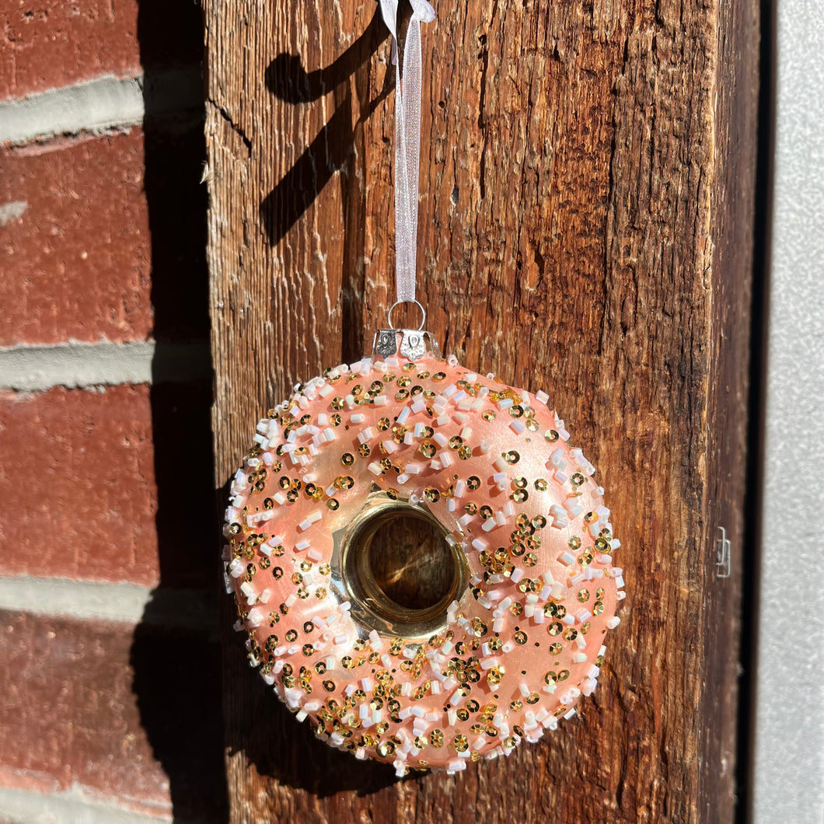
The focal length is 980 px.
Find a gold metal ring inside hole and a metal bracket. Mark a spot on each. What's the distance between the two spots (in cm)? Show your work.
Gold metal ring inside hole: at (368, 585), depth ≈ 24.9 cm
Metal bracket: at (407, 343), depth ≈ 24.2 cm
Offset in the image plane ≈ 6.2 cm
Depth offset = 24.9 - 24.2 = 0.7 cm
Distance = √(offset in the image plane² + depth offset²) = √(6.2² + 0.7²) = 6.2 cm
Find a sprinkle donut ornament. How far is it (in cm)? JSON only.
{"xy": [490, 563], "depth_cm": 22.4}
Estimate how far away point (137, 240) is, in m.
0.28
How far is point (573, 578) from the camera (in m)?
0.22
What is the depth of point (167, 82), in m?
0.28
